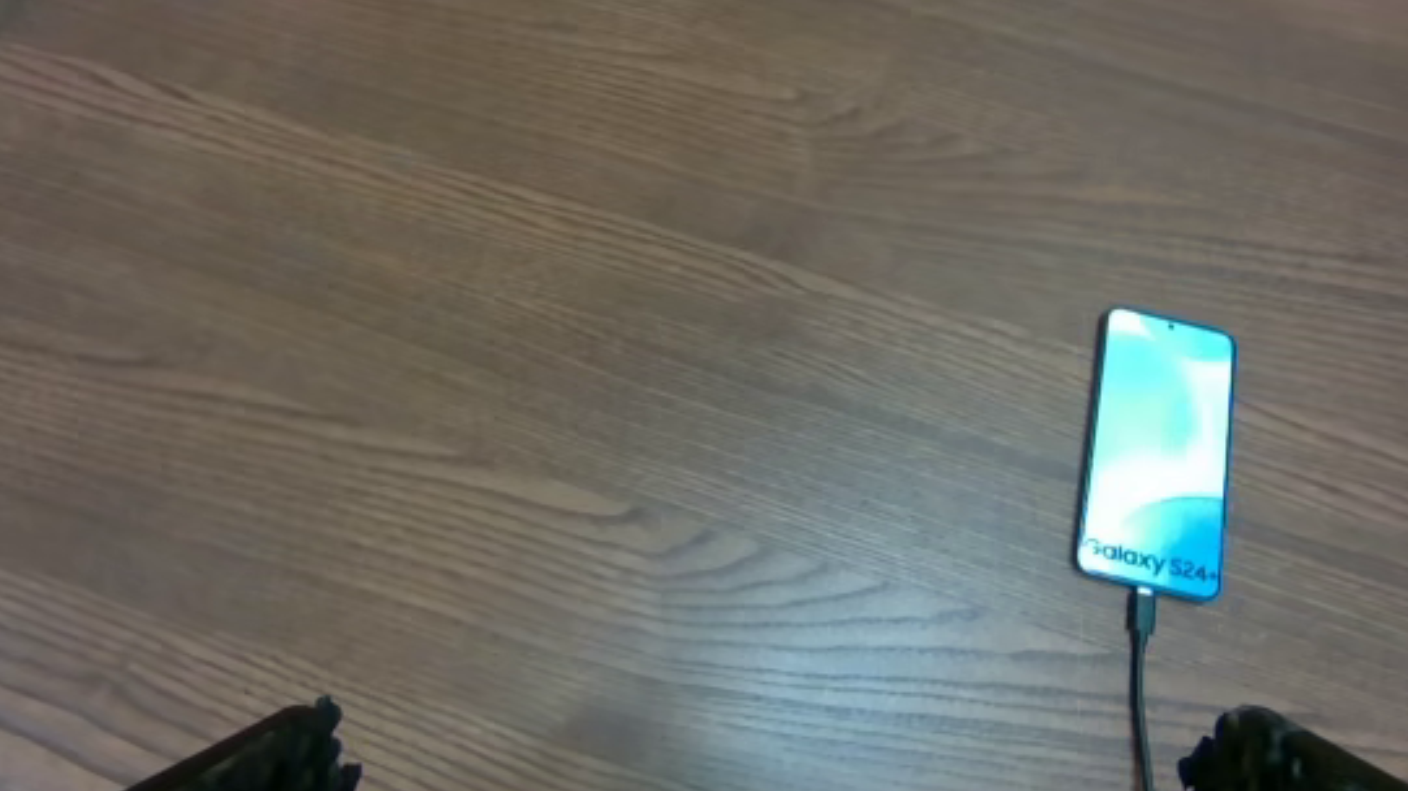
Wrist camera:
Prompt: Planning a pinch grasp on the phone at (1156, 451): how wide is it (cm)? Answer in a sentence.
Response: For the phone at (1156, 451), the width is 7.5 cm.

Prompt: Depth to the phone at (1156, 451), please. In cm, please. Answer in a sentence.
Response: The distance between the lens and the phone at (1156, 451) is 45.6 cm.

